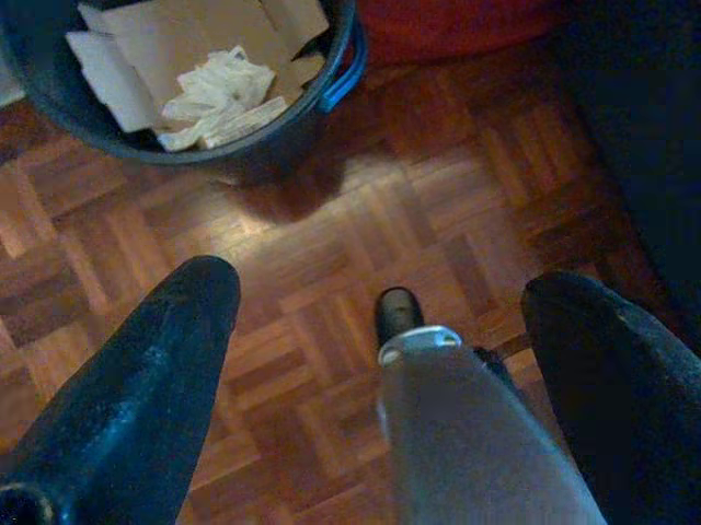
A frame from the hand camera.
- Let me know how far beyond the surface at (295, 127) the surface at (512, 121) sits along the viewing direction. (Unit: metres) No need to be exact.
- about 0.26 metres
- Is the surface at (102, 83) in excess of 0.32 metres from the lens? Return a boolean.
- true
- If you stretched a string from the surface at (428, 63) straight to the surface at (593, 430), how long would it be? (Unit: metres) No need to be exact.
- about 0.63 metres
